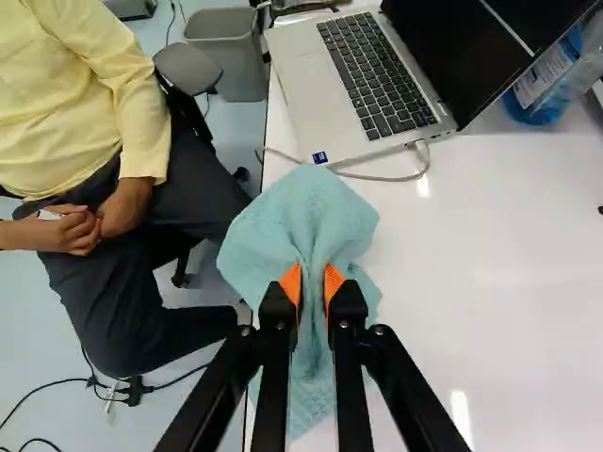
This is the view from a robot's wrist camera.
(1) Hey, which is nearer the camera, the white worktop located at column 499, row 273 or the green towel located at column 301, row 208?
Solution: the green towel
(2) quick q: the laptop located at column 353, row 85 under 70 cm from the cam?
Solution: yes
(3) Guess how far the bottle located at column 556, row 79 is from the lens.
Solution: 26.0 cm
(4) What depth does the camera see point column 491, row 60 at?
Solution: 26.8 cm
